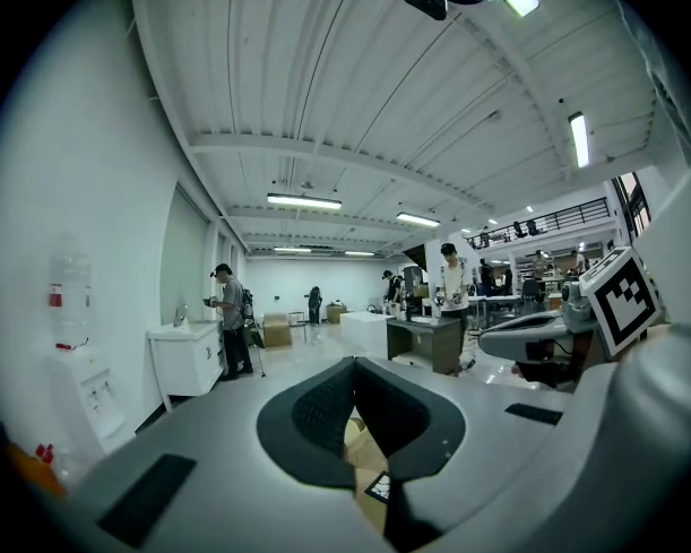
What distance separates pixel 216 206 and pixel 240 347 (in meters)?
2.681

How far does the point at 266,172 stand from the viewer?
223.2cm

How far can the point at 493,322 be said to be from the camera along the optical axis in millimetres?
3222

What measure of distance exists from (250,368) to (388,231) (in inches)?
181.04

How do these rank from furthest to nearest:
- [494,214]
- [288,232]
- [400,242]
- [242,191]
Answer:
[400,242], [288,232], [494,214], [242,191]

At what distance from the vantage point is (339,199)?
10.497 ft

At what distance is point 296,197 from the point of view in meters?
2.490

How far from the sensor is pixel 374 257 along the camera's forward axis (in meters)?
5.819

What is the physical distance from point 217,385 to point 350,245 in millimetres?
4576

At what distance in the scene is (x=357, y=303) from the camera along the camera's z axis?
5.550 m

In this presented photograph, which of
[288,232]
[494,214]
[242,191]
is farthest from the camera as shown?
[288,232]

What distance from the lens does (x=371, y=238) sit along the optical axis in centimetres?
542.4

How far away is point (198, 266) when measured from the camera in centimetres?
255.5

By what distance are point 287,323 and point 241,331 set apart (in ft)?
5.444

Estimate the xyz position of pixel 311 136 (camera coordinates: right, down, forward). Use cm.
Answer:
(-41.8, -166.6, 168.4)

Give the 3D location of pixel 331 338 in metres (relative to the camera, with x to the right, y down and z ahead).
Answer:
(-0.352, 1.584, 4.193)

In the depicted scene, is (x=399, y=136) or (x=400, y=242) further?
(x=400, y=242)

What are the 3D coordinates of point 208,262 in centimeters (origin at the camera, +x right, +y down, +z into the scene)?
(-263.0, -26.2, 280.8)

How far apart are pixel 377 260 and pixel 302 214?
312.4 centimetres

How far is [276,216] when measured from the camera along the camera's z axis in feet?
11.177

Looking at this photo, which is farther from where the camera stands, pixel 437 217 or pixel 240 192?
pixel 437 217

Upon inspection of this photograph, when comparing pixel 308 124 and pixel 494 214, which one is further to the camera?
pixel 494 214

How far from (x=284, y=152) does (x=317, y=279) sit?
13.229 feet
